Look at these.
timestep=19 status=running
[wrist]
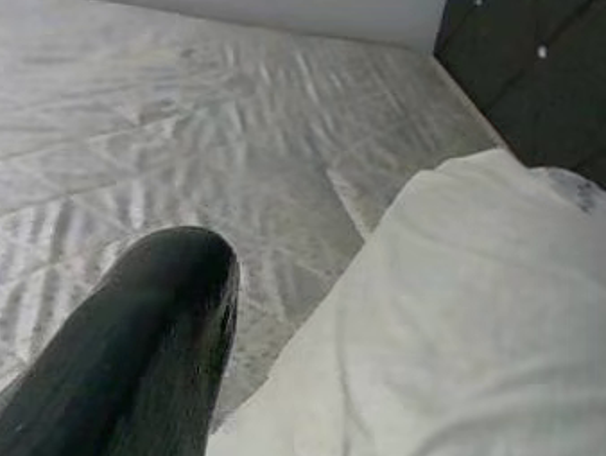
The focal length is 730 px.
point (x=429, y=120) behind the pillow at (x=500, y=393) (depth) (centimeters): 72.2
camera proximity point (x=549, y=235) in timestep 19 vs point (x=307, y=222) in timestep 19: point (x=549, y=235) in timestep 19
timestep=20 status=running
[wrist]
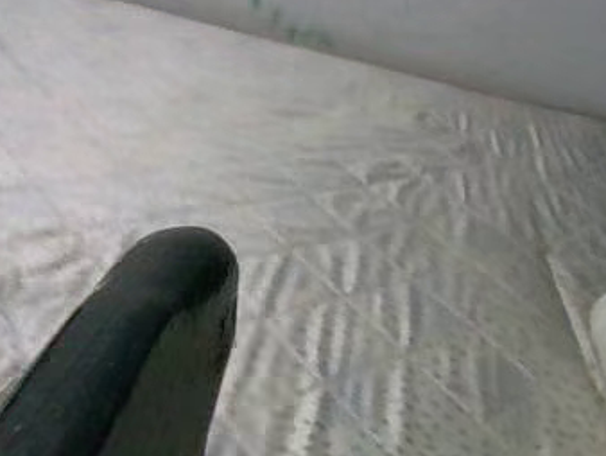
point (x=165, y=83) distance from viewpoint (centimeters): 109.1
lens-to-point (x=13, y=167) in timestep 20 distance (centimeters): 83.6
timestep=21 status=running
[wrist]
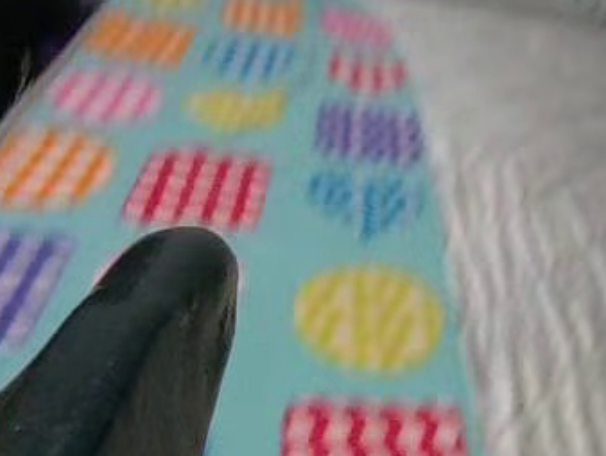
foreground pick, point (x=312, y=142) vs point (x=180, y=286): point (x=180, y=286)
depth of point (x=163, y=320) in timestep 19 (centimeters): 7.9
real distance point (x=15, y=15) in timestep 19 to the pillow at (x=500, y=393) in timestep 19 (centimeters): 103.1
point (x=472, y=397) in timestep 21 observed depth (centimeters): 56.0
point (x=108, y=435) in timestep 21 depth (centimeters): 6.4
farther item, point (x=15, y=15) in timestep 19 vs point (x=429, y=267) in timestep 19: point (x=15, y=15) in timestep 19
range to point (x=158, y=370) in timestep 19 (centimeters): 7.5
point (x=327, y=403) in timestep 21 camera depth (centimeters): 54.4
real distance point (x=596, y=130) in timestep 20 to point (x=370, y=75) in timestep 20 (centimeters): 40.7
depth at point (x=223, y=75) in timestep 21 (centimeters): 95.5
